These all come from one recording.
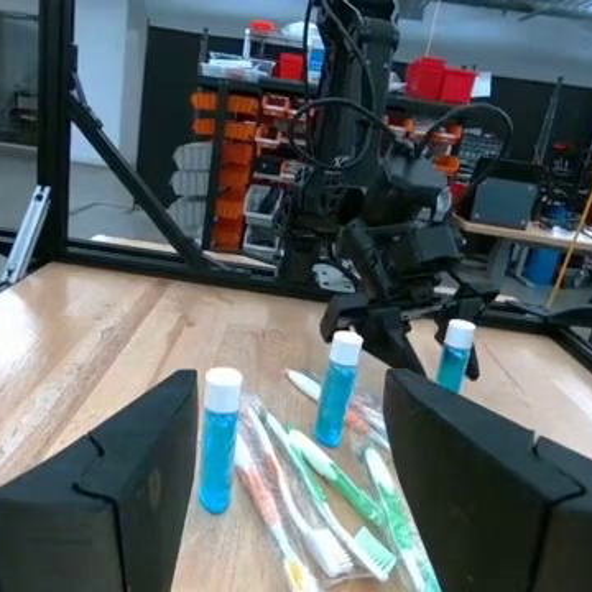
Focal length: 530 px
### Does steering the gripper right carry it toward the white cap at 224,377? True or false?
false

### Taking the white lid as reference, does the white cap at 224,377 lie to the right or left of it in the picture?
left

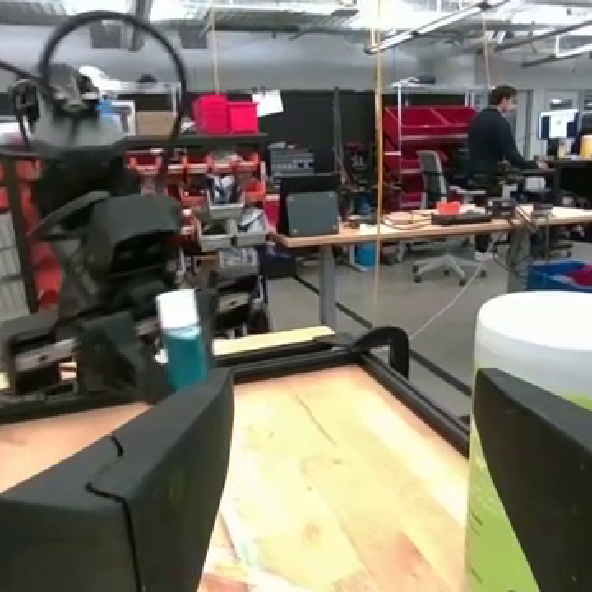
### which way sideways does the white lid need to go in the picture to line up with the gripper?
left

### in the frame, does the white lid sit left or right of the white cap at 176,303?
right

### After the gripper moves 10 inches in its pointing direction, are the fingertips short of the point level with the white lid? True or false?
false

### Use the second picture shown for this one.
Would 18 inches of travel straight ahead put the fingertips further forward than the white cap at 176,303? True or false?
true

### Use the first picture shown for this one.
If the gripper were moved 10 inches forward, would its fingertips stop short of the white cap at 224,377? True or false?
false

